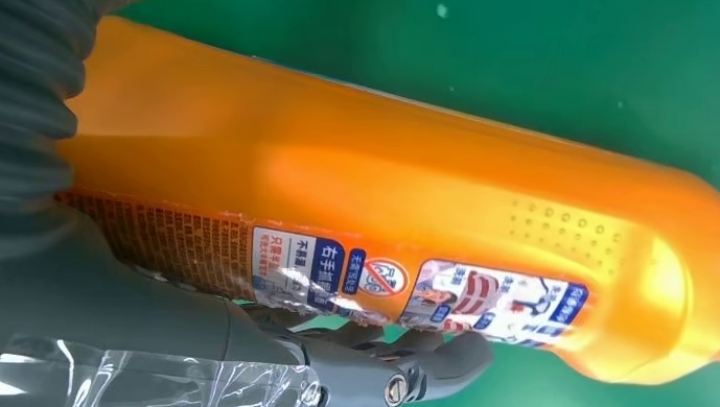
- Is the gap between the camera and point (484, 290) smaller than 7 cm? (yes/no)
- No.
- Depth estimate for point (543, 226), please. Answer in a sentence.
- Point (543, 226) appears at a camera distance of 15.6 cm.
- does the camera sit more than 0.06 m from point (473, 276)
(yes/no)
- Yes.
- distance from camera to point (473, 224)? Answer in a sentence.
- In this image, the depth of point (473, 224) is roughly 15.4 cm.
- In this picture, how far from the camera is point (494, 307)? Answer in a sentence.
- The range from the camera to point (494, 307) is 16.1 cm.
